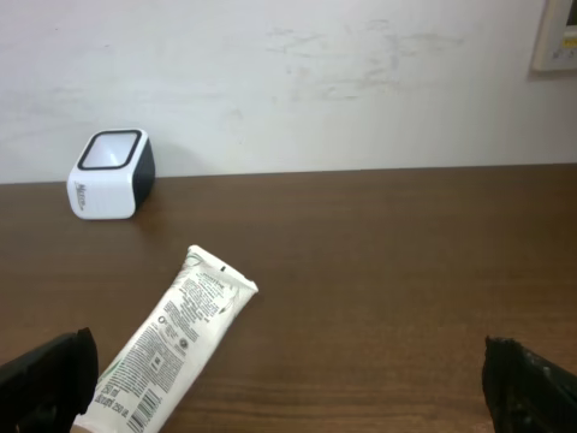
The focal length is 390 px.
Give me the range from the camera to pixel column 9, row 132. Answer in centimeters.
61.2 cm

Say the depth of pixel column 191, row 272. Answer in centimeters.
33.3 cm

How far away does pixel column 125, row 40 sit from the point where this was shot? Answer in centimeters.
54.2 cm

How far away from the viewer does pixel column 190, row 18 sit? Answer in centimeters.
52.7 cm

depth from camera for pixel column 499, row 310
Answer in centimeters.
34.3 cm

Let me know the depth of pixel column 263, row 147. Answer in centimeters.
61.8 cm

At what distance from the camera does pixel column 249, row 78 appear? Answer in centimeters.
56.6 cm

